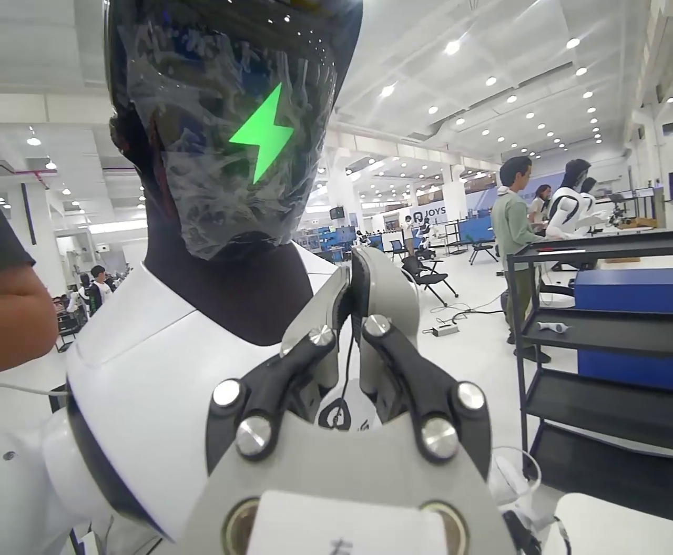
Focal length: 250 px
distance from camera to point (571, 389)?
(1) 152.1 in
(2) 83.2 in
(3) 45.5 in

3

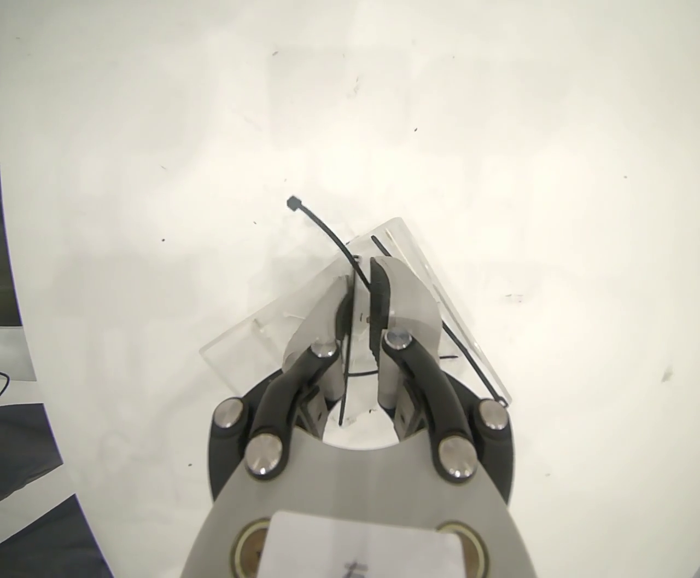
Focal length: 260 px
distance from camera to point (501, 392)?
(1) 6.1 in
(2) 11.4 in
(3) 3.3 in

1

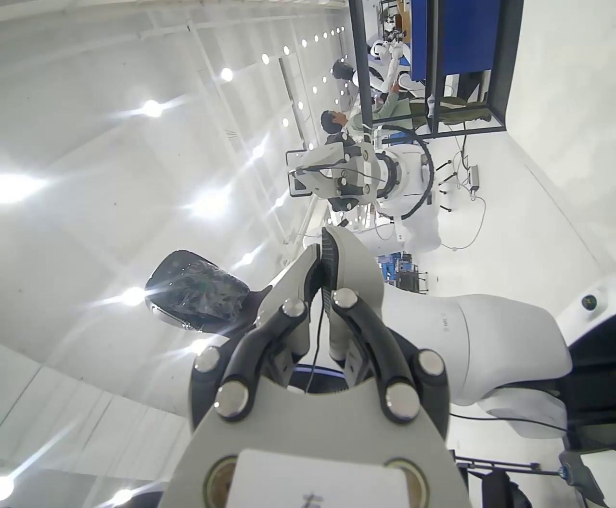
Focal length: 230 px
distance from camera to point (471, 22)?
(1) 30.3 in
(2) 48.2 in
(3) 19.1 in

2

